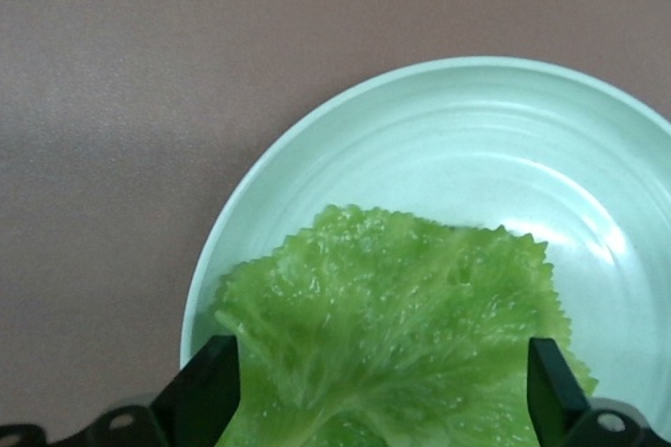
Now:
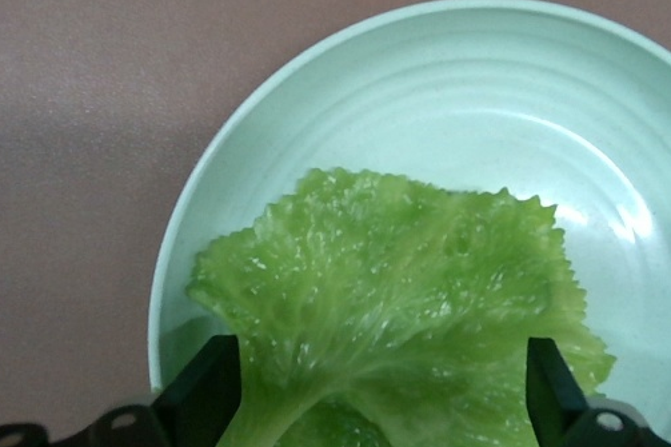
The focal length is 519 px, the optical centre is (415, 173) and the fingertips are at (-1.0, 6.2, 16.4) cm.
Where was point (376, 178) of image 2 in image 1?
[386, 215]
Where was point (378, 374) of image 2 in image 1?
[385, 394]
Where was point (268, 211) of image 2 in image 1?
[287, 242]
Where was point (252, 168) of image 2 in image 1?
[274, 203]
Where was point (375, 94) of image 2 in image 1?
[385, 137]
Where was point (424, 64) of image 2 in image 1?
[430, 112]
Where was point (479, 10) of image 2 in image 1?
[480, 67]
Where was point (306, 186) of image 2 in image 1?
[322, 221]
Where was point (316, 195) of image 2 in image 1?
[331, 229]
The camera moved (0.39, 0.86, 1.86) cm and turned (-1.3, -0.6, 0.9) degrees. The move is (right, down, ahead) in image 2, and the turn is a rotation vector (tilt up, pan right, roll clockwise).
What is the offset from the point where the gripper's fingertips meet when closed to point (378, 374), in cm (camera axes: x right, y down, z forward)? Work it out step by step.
Match in image 1: (385, 394)
Lens distortion: small
Corrected for the turn = (385, 394) rotated by (1.3, 0.6, -0.9) degrees = (394, 381)
Parallax in x = 394 - 378 = 16 px
Pixels from centre = 394 - 415 = -21 px
Depth = (focal length * move right - pixels from centre * move ahead) / parallax = (519 * 0.39 - (-21) * 1.86) / 16 = (202.41 - (-39.06)) / 16 = 241.47 / 16 = 15.1 cm
Right of the camera = (x - centre x) * depth / focal length = (378 - 415) * 15.1 / 519 = -1.1 cm
Down from the camera = (y - centre y) * depth / focal length = (374 - 173) * 15.1 / 519 = 5.8 cm
From the fingertips = (right, down, depth) - fingertips = (-1.1, 5.8, 15.1) - (-1.0, 6.2, 16.4) = (-0.1, -0.4, -1.3) cm
Between the fingers? yes
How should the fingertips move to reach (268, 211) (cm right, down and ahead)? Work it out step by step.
Match in image 1: (287, 242)
Lens distortion: small
Corrected for the turn = (287, 242) rotated by (1.3, 0.6, -0.9) degrees = (294, 232)
Parallax in x = 294 - 268 = 26 px
Pixels from centre = 294 - 415 = -121 px
Depth = (focal length * move right - pixels from centre * move ahead) / parallax = (519 * 0.39 - (-121) * 1.86) / 26 = (202.41 - (-225.06)) / 26 = 427.47 / 26 = 16.4 cm
Right of the camera = (x - centre x) * depth / focal length = (268 - 415) * 16.4 / 519 = -4.6 cm
Down from the camera = (y - centre y) * depth / focal length = (211 - 173) * 16.4 / 519 = 1.2 cm
From the fingertips = (right, down, depth) - fingertips = (-4.6, 1.2, 16.4) - (-1.0, 6.2, 16.4) = (-3.6, -5.0, 0.0) cm
Between the fingers? no
